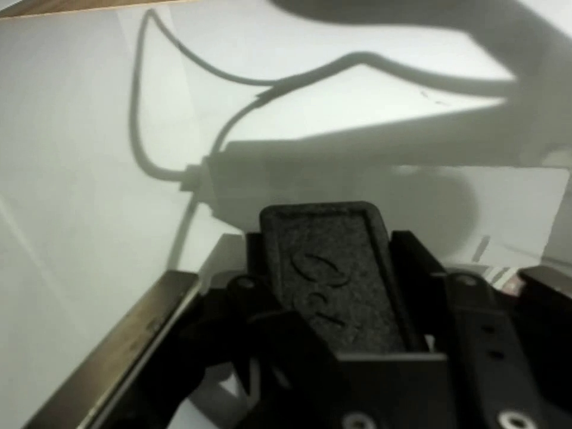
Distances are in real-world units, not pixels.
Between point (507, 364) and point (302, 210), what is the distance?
0.310 ft

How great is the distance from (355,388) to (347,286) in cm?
6.9

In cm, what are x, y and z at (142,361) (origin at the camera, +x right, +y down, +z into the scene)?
(-3.0, 3.1, 8.9)

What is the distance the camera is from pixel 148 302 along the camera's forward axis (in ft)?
0.357

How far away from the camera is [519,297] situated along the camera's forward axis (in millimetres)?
127

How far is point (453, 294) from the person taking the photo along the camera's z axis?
0.402ft

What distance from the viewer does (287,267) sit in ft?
0.496

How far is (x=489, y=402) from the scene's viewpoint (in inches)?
3.00

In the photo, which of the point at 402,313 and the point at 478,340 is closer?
the point at 478,340

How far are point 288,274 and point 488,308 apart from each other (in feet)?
0.202

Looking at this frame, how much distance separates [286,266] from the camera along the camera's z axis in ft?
0.498

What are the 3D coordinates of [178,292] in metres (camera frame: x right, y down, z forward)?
(-0.028, 0.020, 0.113)

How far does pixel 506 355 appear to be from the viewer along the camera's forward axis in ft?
0.303

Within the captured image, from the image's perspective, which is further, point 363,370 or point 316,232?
point 316,232

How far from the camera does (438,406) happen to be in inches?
3.38

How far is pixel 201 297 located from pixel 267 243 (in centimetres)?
3.9
